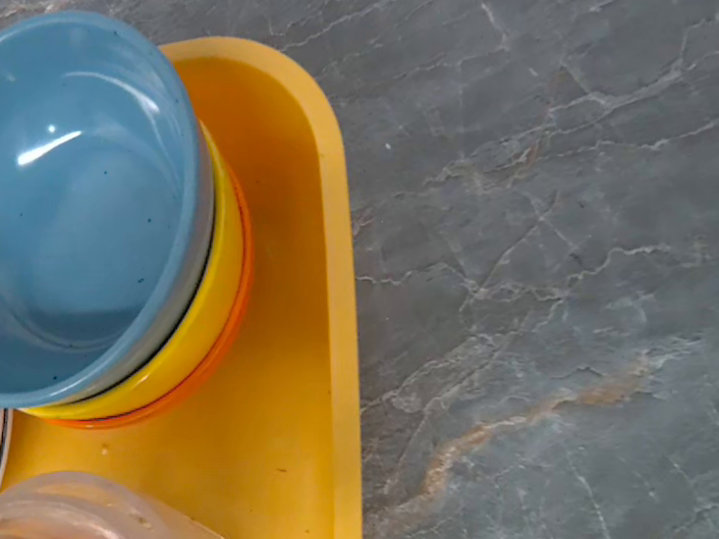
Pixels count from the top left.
The bowls at [46, 201] sits 22 cm from the camera.
Depth-wise, pixel [320, 16] exceeds pixel [622, 486] by 7 cm.
Of the pair pixel [248, 80] and pixel [418, 244], the one farther out is pixel [418, 244].
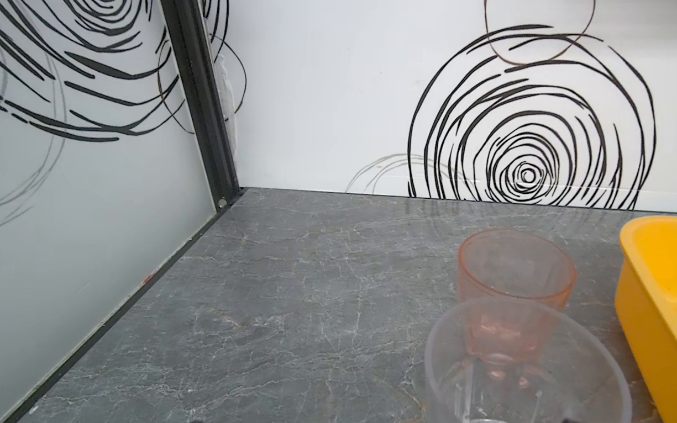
Pixel [6, 247] sits 32 cm from the camera.
Depth-wise, pixel [325, 28] exceeds pixel [260, 273] by 11 cm.
Of the pair pixel [382, 189] and pixel [35, 357], the one farther out is pixel [382, 189].
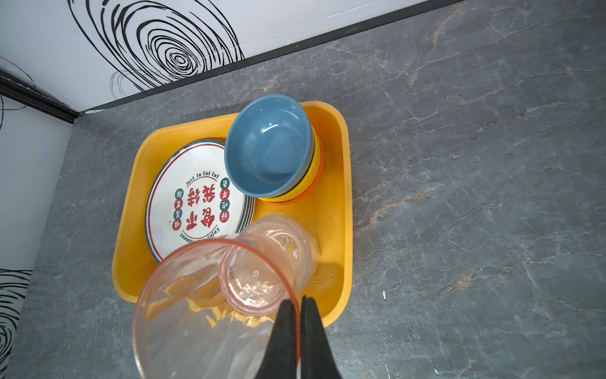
Pixel [434, 163] sits 28 cm from the camera.
Depth-wise, pixel [287, 16] exceeds the bin at [333, 230] by 9 cm.
Of the pair pixel [355, 149] and pixel [228, 160], the one farther out is pixel [355, 149].
